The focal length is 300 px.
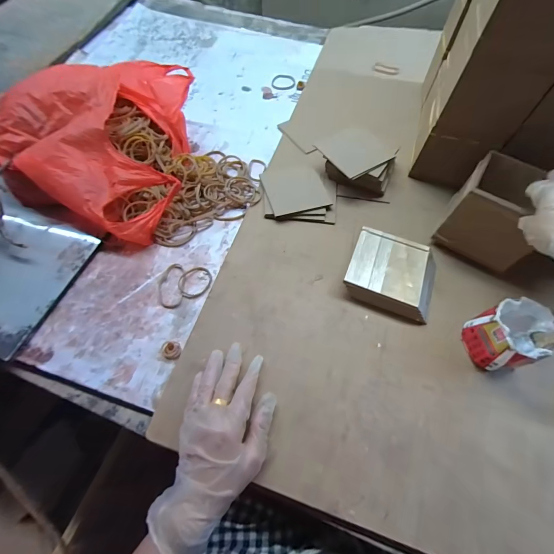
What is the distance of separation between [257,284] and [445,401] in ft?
0.928

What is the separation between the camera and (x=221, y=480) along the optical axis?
0.314m

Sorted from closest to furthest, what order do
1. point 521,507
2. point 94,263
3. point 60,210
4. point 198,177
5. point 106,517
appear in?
point 521,507 → point 94,263 → point 198,177 → point 60,210 → point 106,517

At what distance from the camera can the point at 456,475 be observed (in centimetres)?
35.2

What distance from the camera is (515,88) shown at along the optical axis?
407 mm

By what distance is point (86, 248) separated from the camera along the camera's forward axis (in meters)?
0.470

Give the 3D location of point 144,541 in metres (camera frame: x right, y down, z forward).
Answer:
(-0.134, 0.264, 0.310)

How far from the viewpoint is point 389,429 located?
374 mm

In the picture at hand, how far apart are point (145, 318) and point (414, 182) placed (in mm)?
540

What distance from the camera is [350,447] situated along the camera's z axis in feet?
1.200

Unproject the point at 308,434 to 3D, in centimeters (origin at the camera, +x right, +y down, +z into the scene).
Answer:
(3.6, 18.6, 37.1)

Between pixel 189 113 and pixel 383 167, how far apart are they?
44.9 centimetres

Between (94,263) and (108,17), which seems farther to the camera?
(108,17)

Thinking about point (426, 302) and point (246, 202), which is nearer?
point (426, 302)

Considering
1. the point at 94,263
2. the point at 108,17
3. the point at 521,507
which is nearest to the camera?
the point at 521,507

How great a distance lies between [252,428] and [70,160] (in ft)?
1.498

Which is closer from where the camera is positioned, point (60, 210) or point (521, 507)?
point (521, 507)

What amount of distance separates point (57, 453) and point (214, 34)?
1148 mm

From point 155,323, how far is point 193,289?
7.2 cm

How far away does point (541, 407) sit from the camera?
0.395 m

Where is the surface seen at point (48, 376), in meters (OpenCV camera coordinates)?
(-0.304, 0.131, 0.392)

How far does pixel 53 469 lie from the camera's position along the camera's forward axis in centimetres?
63.6

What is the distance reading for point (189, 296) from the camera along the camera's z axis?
44.7 centimetres
